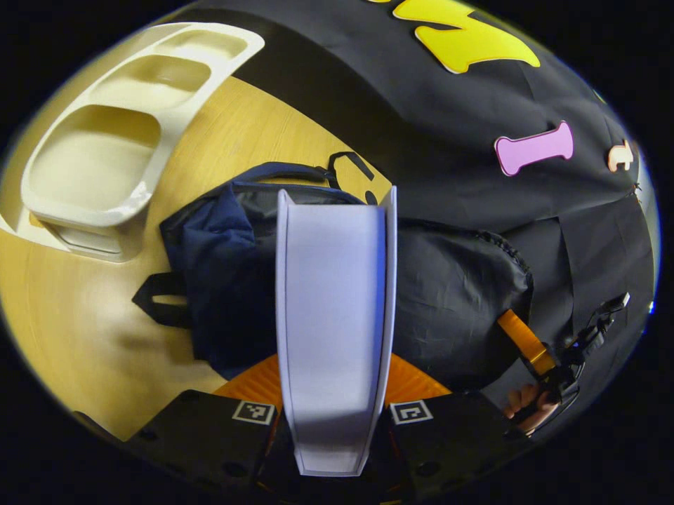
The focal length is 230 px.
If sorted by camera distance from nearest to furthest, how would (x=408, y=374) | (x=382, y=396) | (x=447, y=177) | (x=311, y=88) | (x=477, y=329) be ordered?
(x=382, y=396), (x=408, y=374), (x=477, y=329), (x=311, y=88), (x=447, y=177)

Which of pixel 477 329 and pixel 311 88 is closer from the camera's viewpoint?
pixel 477 329

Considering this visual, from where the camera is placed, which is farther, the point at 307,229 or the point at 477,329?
the point at 477,329

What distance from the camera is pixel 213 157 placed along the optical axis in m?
0.233

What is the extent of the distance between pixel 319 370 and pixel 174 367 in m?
0.203

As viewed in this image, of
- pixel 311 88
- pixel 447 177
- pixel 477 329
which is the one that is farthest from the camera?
pixel 447 177

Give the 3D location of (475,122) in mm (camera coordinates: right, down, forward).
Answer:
(303, -322, 333)

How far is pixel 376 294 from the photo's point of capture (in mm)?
80

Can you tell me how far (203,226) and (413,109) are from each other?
0.449m

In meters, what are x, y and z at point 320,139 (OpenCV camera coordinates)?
(-0.034, -0.274, 0.418)

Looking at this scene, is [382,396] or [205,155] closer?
[382,396]

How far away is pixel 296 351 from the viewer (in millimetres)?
78

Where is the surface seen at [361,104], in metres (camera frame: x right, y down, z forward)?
(0.052, -0.343, 0.360)

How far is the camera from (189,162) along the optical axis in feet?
0.678

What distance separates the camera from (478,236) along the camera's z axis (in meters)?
0.231

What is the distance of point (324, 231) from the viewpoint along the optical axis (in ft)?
0.272

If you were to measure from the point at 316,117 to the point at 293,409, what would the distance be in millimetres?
531

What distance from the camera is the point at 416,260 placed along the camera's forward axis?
0.748 ft

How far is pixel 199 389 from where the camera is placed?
0.172 metres

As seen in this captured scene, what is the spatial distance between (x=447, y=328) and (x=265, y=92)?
543mm

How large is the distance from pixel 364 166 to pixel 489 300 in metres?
0.435

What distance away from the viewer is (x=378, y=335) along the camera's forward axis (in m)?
0.079

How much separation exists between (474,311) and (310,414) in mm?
232
